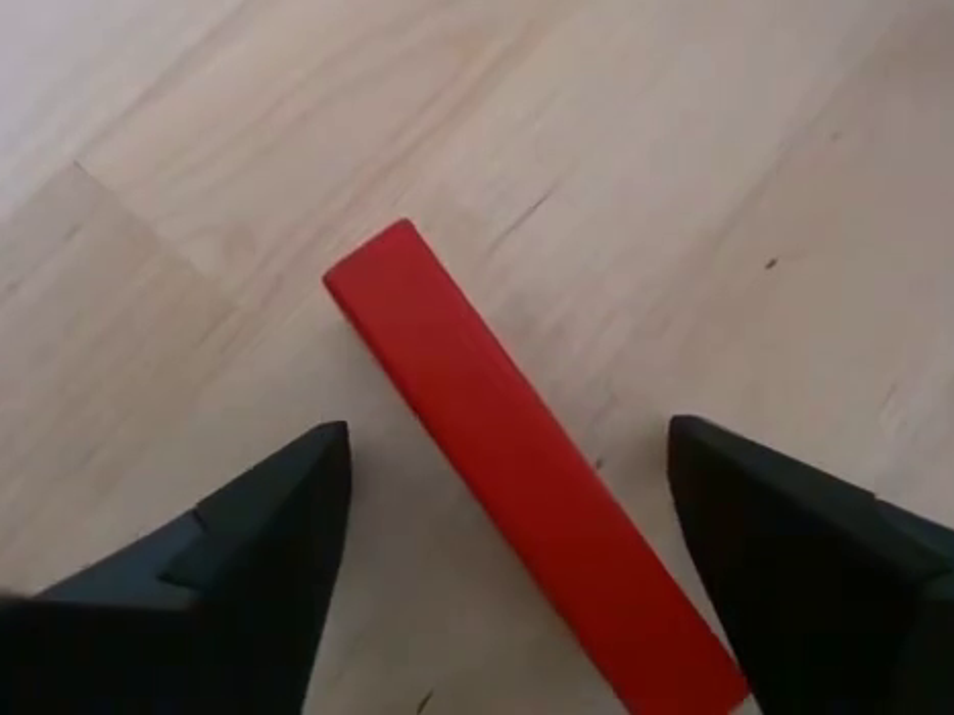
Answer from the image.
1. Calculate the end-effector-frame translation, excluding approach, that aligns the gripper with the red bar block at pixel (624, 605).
Right by 1.2 centimeters / down by 0.6 centimeters.
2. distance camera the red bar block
8.5 centimeters.
